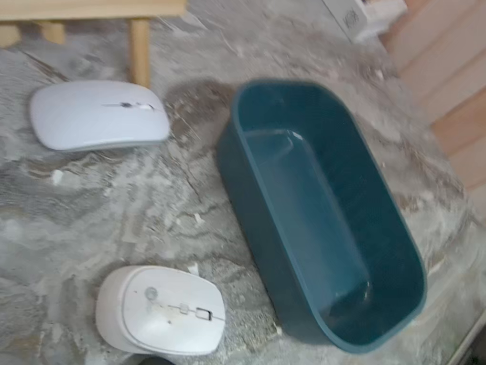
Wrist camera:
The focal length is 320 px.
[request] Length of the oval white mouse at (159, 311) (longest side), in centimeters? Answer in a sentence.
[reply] The longest side of the oval white mouse at (159, 311) is approximately 9.5 centimeters.
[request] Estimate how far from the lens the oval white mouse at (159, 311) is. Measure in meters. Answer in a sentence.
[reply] From where the picture was taken, the oval white mouse at (159, 311) is about 0.225 meters away.
